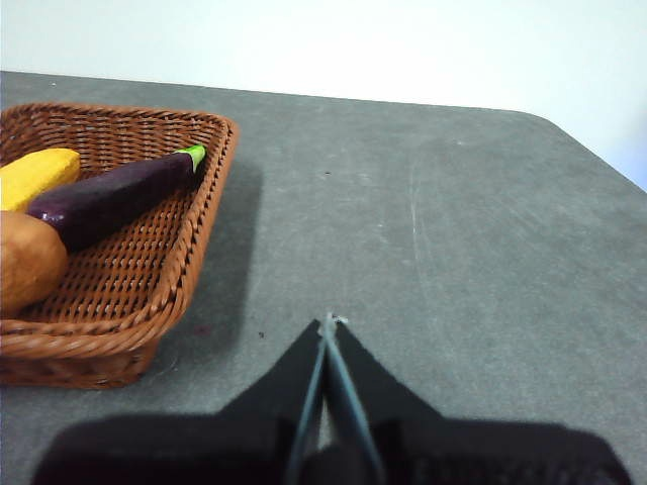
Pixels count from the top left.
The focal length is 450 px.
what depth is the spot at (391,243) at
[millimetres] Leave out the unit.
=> 385
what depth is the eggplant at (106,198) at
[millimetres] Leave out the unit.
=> 309
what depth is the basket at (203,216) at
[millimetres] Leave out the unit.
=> 289
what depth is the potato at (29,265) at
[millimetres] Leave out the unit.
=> 236
